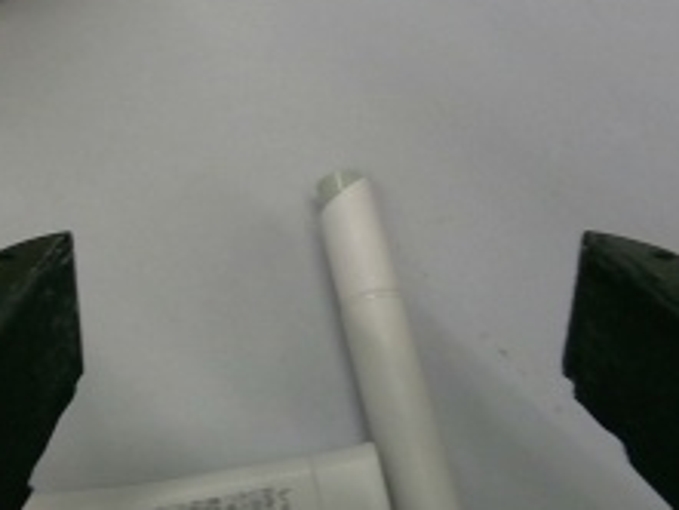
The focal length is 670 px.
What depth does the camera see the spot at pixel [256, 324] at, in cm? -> 14.2 cm.
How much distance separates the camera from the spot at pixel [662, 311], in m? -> 0.080 m.
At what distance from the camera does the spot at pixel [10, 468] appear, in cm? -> 7.0 cm.
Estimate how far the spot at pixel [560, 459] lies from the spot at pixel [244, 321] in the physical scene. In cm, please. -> 6.9 cm.
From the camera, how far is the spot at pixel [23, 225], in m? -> 0.144 m.
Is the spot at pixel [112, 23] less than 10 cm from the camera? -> No.
